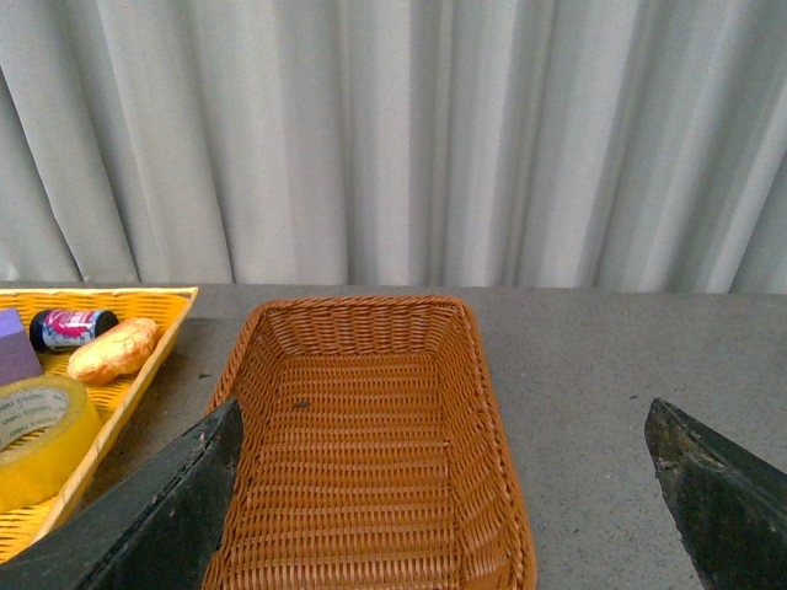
What is the Euclidean distance from the gripper fingertips to the tape? Roughly is fine. Spell it out.
Answer: Forty-one centimetres
What tool-frame translation puts the tip on the brown basket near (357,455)? Roughly is fine. Spell it out.
Answer: Left by four centimetres, then down by twenty-six centimetres, then forward by twenty-two centimetres
